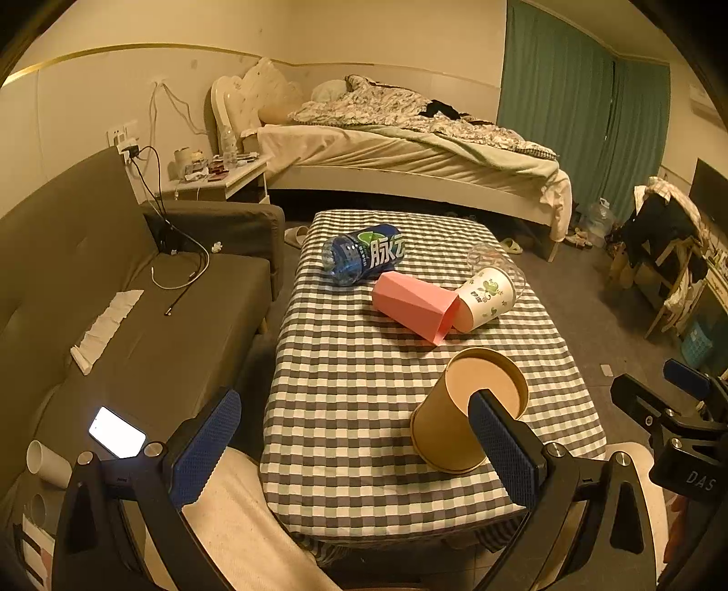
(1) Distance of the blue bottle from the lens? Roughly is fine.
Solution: 36 cm.
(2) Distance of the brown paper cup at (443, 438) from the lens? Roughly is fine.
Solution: 19 cm.
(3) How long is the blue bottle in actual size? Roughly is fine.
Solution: 12 cm.
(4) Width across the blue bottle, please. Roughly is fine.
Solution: 6 cm.
